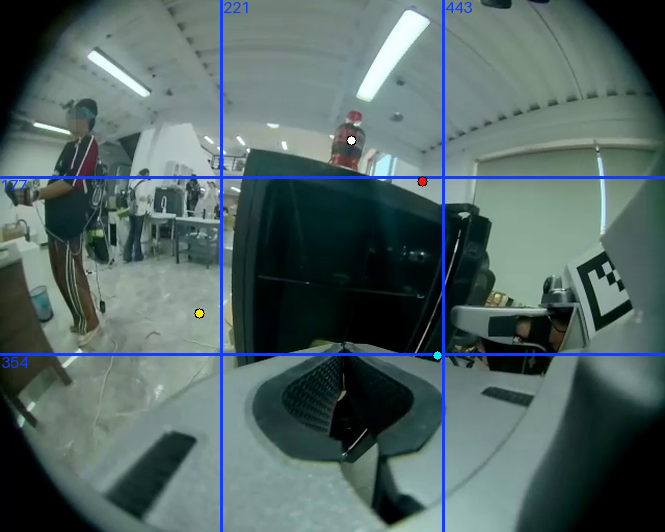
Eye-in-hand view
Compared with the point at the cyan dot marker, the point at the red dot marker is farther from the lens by 2301 millimetres.
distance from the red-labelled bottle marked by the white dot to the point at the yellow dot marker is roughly 1764 millimetres
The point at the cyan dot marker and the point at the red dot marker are 3253 millimetres apart.
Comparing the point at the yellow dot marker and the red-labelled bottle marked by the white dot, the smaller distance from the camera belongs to the red-labelled bottle marked by the white dot.
